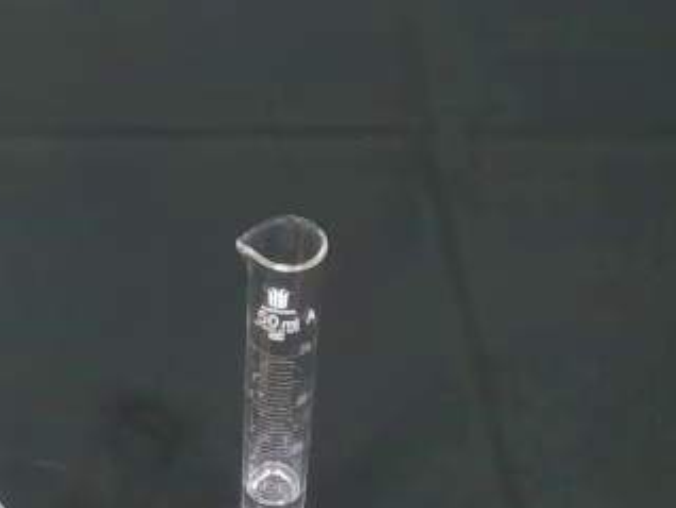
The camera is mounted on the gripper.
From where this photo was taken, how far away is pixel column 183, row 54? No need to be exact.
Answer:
~34 inches.
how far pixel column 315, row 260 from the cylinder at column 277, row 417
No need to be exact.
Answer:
~3 inches.
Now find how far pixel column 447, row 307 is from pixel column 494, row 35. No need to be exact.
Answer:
~10 inches.
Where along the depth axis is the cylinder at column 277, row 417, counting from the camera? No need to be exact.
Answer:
~19 inches.
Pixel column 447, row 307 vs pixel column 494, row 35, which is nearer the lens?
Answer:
Pixel column 447, row 307.
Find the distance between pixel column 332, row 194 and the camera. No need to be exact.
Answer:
~30 inches.
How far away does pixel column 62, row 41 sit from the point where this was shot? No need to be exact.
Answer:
~34 inches.
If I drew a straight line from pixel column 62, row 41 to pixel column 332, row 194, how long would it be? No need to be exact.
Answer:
~9 inches.
